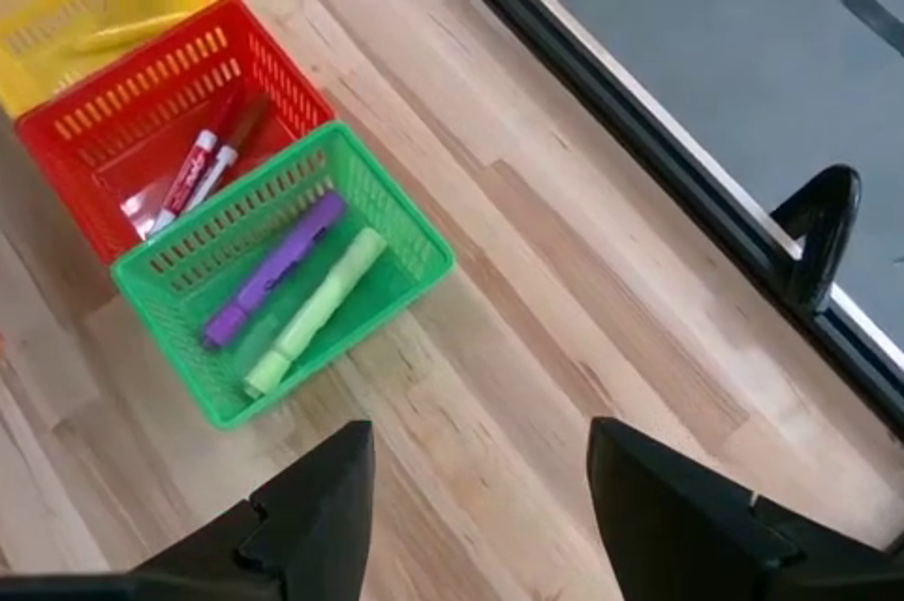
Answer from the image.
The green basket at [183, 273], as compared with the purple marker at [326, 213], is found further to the left in the image.
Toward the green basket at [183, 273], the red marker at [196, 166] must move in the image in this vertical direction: down.
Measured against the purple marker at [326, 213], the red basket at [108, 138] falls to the left in the image.
